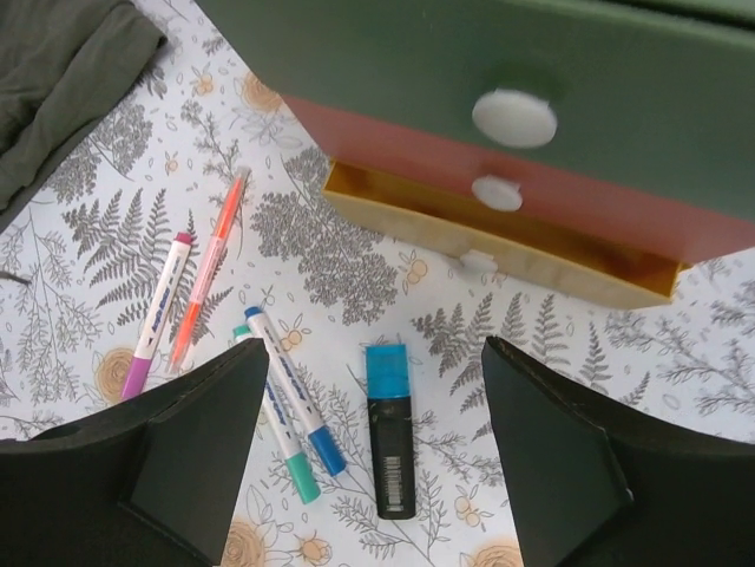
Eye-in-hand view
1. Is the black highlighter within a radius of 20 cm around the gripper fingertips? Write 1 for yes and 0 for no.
1
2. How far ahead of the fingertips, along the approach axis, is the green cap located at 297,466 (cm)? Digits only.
2.2
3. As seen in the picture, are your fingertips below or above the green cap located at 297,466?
above
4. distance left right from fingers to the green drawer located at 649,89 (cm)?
right: 6.1
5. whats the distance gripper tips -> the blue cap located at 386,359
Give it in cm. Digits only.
14.0
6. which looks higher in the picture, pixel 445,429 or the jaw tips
the jaw tips
